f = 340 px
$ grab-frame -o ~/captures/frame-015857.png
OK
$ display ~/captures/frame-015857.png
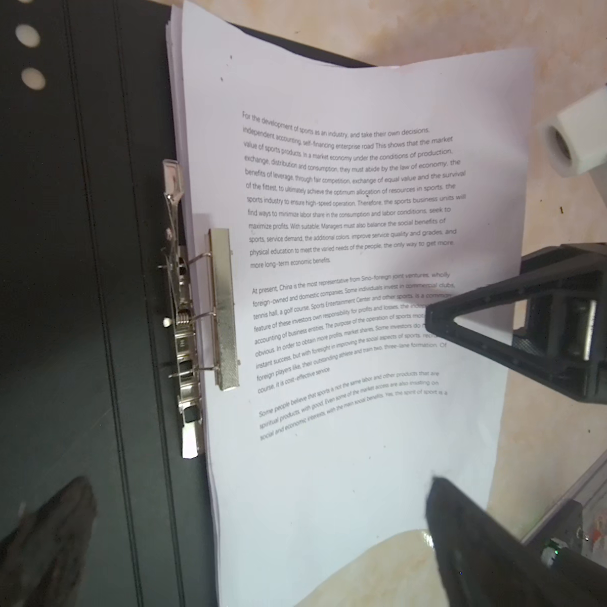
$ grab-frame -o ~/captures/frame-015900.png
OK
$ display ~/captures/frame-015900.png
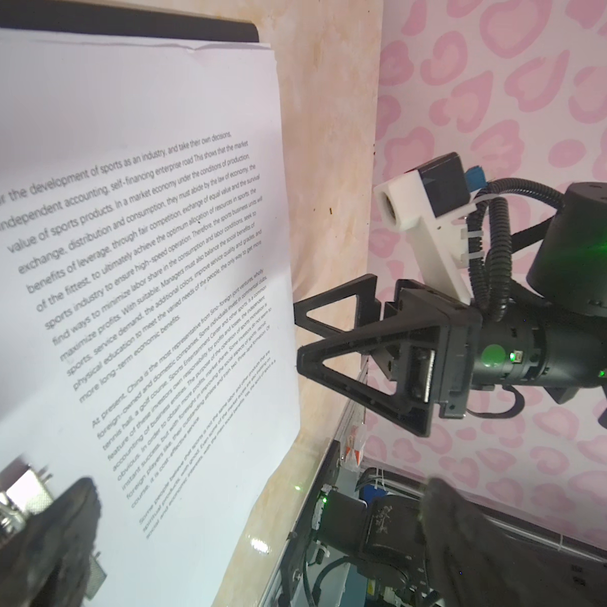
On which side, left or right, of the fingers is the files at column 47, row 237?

Left, no doubt.

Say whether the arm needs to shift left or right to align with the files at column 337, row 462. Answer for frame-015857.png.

I'm going with right.

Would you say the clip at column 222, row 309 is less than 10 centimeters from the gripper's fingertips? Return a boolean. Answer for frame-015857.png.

true

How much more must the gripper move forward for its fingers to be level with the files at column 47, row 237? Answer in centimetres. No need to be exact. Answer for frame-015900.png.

Looks like 5 centimeters.

